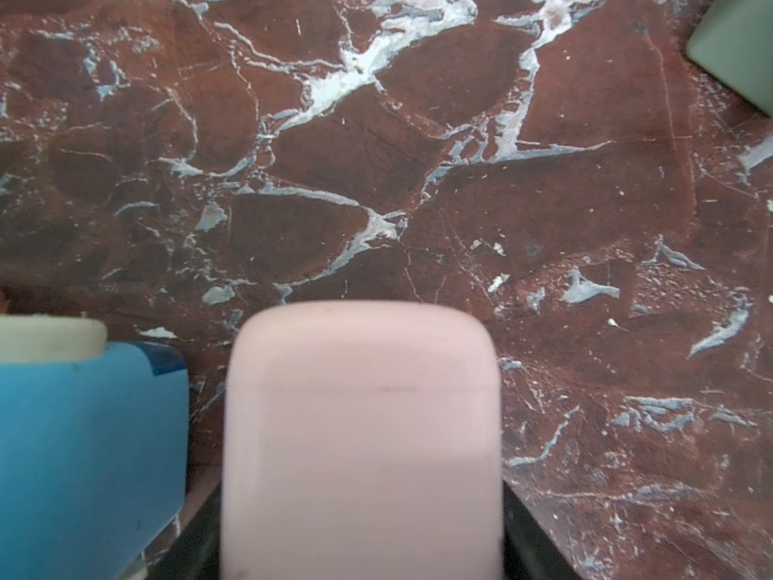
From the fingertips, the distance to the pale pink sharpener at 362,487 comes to 33 mm.
